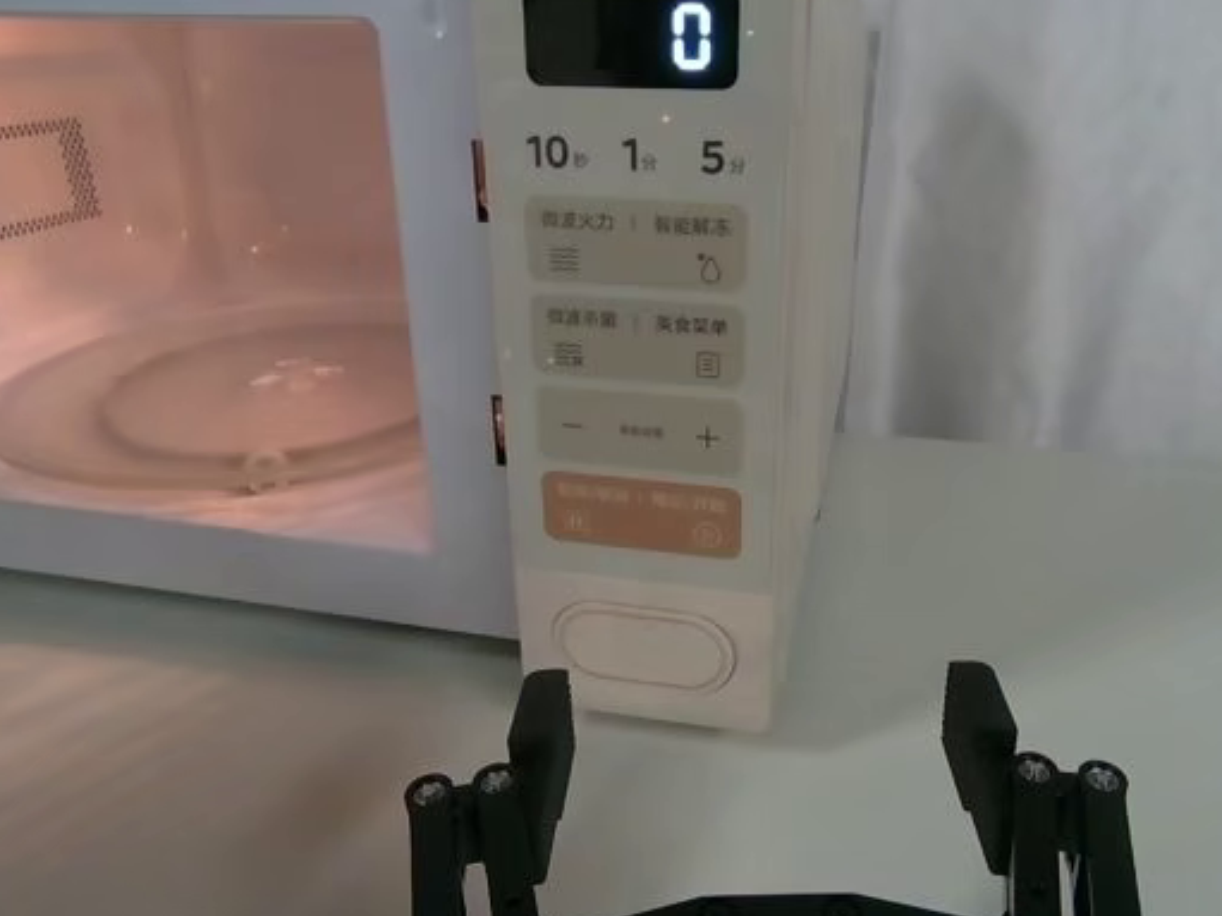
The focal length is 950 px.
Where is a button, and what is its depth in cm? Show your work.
Location: (611, 639)
Endpoints: (552, 633), (734, 658)
Size in pixels = sqrt((734 - 552)**2 + (658 - 633)**2) = 184 px
Actual size ~ 5.8 cm
Depth = focal length * actual size / size in pixels = 950 * 5.8 / 184 = 29.9 cm
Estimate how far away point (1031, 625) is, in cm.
37.3
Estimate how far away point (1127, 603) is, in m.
0.388
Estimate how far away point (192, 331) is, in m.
0.533
